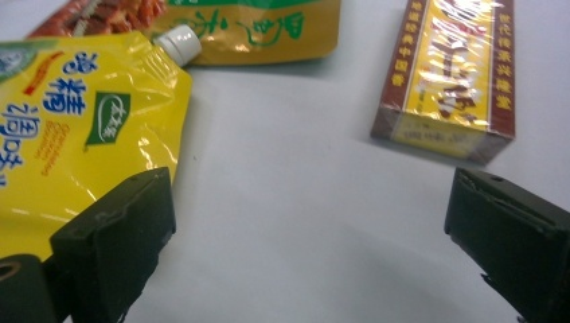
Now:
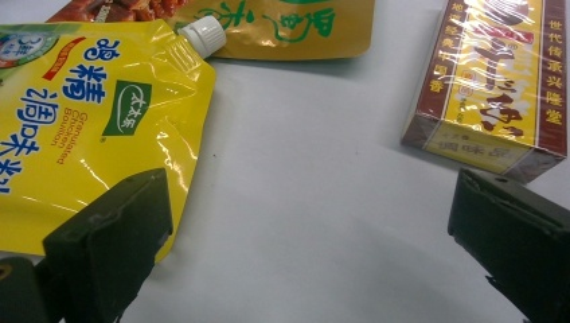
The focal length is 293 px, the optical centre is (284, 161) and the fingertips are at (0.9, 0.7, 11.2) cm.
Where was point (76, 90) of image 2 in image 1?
[56, 103]
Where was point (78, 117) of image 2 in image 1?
[60, 130]
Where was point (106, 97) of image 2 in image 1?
[87, 108]
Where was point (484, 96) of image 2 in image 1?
[441, 87]
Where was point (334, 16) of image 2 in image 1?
[303, 19]
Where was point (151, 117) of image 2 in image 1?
[131, 125]
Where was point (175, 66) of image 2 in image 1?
[152, 75]
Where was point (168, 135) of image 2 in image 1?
[149, 141]
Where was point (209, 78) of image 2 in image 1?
[185, 85]
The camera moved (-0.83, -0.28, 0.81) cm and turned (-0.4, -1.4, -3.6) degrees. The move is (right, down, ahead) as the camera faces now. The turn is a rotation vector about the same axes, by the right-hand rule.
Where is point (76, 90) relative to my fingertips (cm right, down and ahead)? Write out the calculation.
In image 1: (56, 103)
Lens distortion: small
With the camera's turn undone = (56, 103) rotated by (0.4, 1.4, 3.6) degrees = (71, 88)
Shift in x = 71 − 76 = -5 px, too small to triangulate
Depth ≈ 15.5 cm
Right of the camera = (x − centre x) × depth ÷ focal length = (76 − 284) × 15.5 ÷ 293 = -11.0 cm
Down from the camera = (y − centre y) × depth ÷ focal length = (90 − 161) × 15.5 ÷ 293 = -3.8 cm
From the fingertips = (right, down, depth) − fingertips = (-11.0, -3.8, 15.5) − (0.9, 0.7, 11.2) = (-11.9, -4.5, 4.3) cm
Between the fingers? no
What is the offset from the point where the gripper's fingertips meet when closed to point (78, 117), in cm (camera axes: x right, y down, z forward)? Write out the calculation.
In image 1: (60, 130)
Lens distortion: small
With the camera's turn undone = (60, 130) rotated by (0.4, 1.4, 3.6) degrees = (73, 115)
Shift in x = 73 − 78 = -5 px, too small to triangulate
Depth ≈ 15.2 cm
Right of the camera = (x − centre x) × depth ÷ focal length = (78 − 284) × 15.2 ÷ 293 = -10.7 cm
Down from the camera = (y − centre y) × depth ÷ focal length = (117 − 161) × 15.2 ÷ 293 = -2.3 cm
From the fingertips = (right, down, depth) − fingertips = (-10.7, -2.3, 15.2) − (0.9, 0.7, 11.2) = (-11.6, -3.0, 4.0) cm
Between the fingers? no
